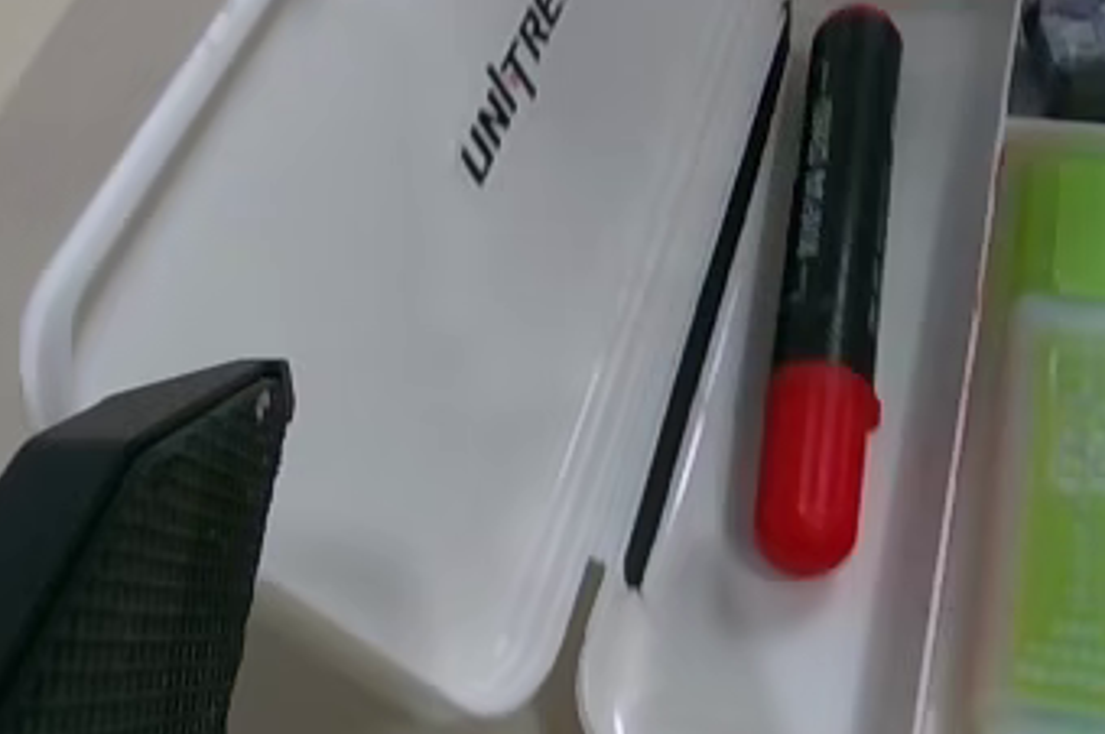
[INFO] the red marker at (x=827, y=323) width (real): 1.7 cm
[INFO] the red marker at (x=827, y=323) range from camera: 21.0 cm
